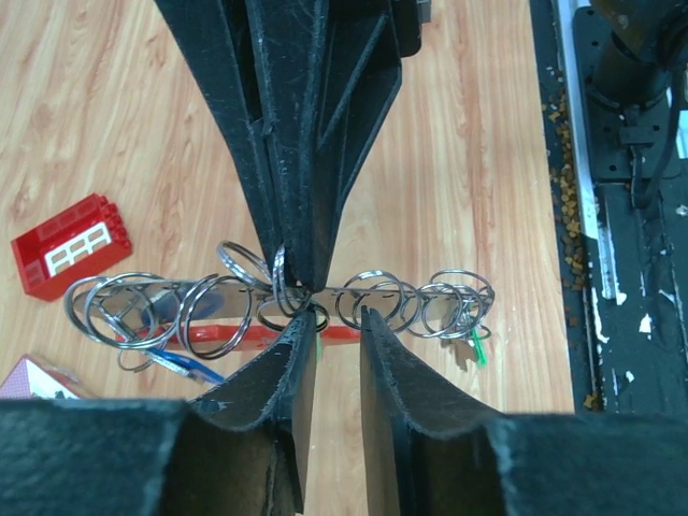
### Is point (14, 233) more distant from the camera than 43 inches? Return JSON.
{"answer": false}

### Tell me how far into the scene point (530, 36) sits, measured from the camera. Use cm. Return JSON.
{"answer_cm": 48.2}

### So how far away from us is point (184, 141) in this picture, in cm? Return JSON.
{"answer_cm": 50.5}

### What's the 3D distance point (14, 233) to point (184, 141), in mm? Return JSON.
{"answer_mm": 210}

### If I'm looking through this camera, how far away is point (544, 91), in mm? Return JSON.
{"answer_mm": 473}

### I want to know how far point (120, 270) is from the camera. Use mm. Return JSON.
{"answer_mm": 461}

